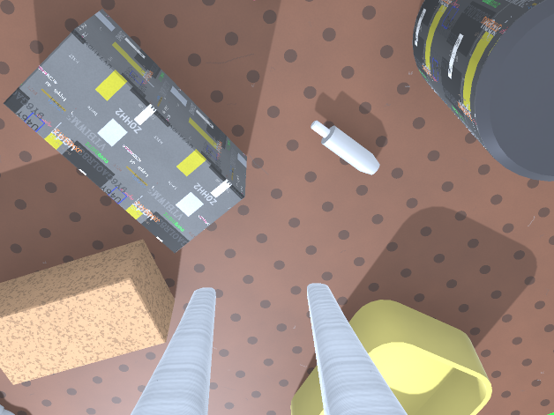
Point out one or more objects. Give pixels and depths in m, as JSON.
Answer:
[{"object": "tray", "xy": [411, 369], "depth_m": 0.419}, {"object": "can", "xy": [540, 77], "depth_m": 0.211}, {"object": "plug", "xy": [347, 148], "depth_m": 0.327}, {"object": "box", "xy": [132, 131], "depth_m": 0.276}]

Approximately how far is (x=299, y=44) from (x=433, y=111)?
85mm

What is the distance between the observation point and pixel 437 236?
1.215 feet

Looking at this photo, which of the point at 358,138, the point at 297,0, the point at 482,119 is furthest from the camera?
the point at 358,138

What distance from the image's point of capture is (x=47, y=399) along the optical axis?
428 millimetres

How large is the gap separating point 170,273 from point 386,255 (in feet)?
0.459

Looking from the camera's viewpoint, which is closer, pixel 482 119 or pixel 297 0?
pixel 482 119

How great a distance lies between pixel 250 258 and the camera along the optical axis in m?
0.375

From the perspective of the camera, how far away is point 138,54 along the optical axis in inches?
11.85

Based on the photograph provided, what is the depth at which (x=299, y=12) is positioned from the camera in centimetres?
30.4

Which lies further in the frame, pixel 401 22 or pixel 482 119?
pixel 401 22

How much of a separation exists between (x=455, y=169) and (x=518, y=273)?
0.301 ft

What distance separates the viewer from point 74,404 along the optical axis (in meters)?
0.431

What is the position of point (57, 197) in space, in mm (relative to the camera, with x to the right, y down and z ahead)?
(-132, -6, 351)

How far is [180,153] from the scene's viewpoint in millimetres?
282

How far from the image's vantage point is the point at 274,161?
343 millimetres

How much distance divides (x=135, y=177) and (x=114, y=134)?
0.024 m

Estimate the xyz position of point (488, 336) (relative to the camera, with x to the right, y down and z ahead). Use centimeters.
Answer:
(14.8, 9.0, 41.0)
